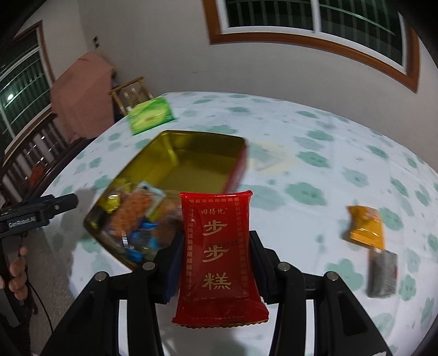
### which is deeper the gold tin at (202, 158) or the red snack packet at (218, 254)
Tell me briefly.
The gold tin, it's more distant.

### Compared with point (305, 129), is point (184, 209) closer to the camera?
Yes.

### which one closer to camera, point (205, 95) or point (99, 262)? Tell me briefly.
Point (99, 262) is the nearer one.

### Quick one: point (94, 196) or point (135, 242), which is farther out from the camera? Tell me briefly.
My answer is point (94, 196).

### From the camera, how far is point (338, 247)? Round it. Tell me briefly.
7 inches or so.

### Give the 3D distance separating point (184, 209) and the red snack packet at (218, 254). Round it. Tell me briefly.
It comes to 2 inches.

### What's the distance between the gold tin at (202, 158) and point (135, 242)? Round it. Tell me briefly.
Best guess: 7 inches.

